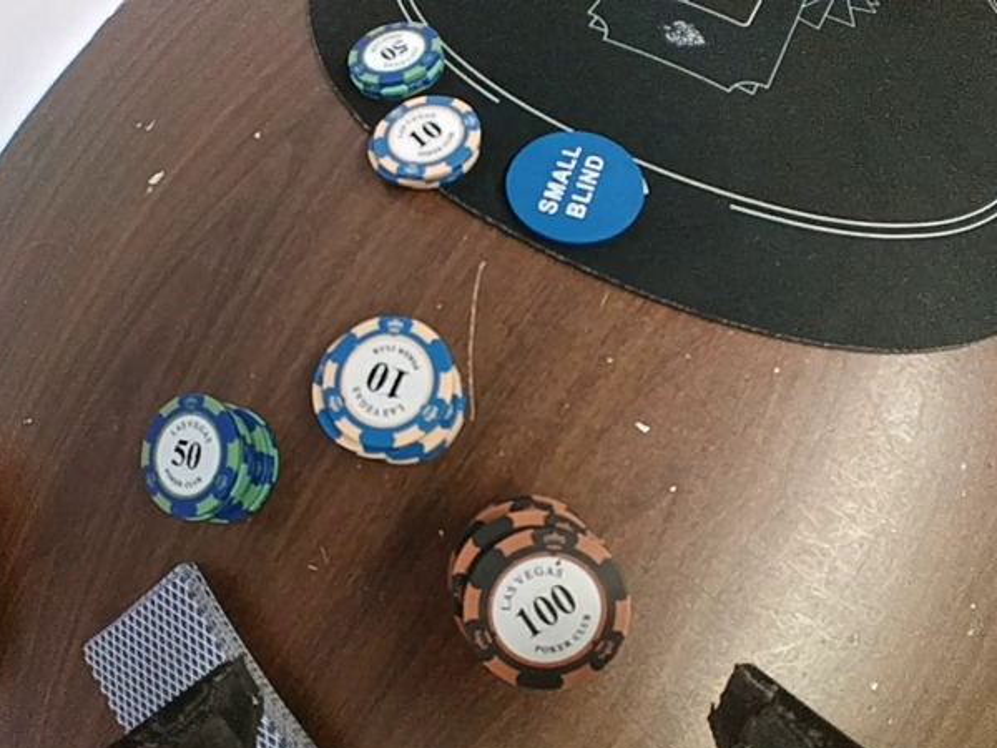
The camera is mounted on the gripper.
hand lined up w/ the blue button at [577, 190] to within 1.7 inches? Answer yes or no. no
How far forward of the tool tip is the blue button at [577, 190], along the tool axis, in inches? 5.4 inches
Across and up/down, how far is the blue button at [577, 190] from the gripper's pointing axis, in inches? 1.2 inches right / 3.3 inches up
